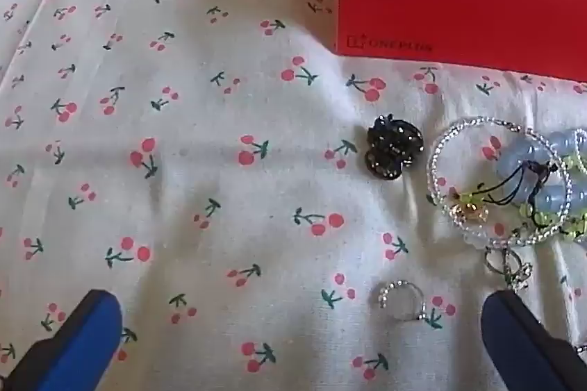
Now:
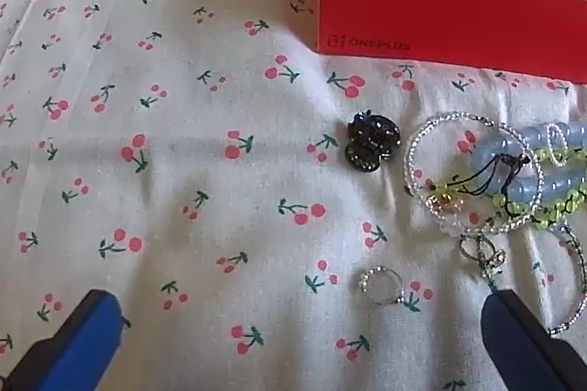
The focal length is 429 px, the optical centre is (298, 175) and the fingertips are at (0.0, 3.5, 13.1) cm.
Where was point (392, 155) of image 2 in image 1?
[414, 162]
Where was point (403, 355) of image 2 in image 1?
[423, 374]
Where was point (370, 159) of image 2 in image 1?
[391, 166]
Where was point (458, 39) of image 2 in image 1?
[481, 40]
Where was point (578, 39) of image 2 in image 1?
out of view
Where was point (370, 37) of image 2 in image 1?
[391, 38]
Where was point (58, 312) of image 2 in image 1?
[61, 321]
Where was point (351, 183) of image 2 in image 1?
[371, 191]
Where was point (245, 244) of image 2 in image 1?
[257, 256]
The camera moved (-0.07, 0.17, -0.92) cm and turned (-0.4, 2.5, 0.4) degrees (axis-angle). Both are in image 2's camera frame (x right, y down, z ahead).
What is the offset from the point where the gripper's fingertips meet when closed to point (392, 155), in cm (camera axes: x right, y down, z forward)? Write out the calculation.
In image 1: (414, 162)
Lens distortion: small
With the camera's turn undone = (414, 162) rotated by (0.4, -2.5, -0.4) degrees = (394, 158)
Shift in y = 158 − 155 = 3 px, too small to triangulate
Estimated depth ≈ 18.4 cm
Right of the camera = (x − centre x) × depth ÷ focal length = (392 − 298) × 18.4 ÷ 429 = 4.0 cm
Down from the camera = (y − centre y) × depth ÷ focal length = (155 − 175) × 18.4 ÷ 429 = -0.9 cm
From the fingertips = (right, down, depth) − fingertips = (4.0, -0.9, 18.4) − (0.0, 3.5, 13.1) = (4.0, -4.4, 5.3) cm
Between the fingers? no
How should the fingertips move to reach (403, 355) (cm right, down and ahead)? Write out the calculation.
In image 1: (423, 374)
Lens distortion: too large to triangulate
Estimated depth ≈ 14.3 cm
Right of the camera ≈ 3.8 cm
Down from the camera ≈ 6.6 cm
From the fingertips = (right, down, depth) − fingertips = (3.8, 6.6, 14.3) − (0.0, 3.5, 13.1) = (3.8, 3.1, 1.2) cm
Between the fingers? no
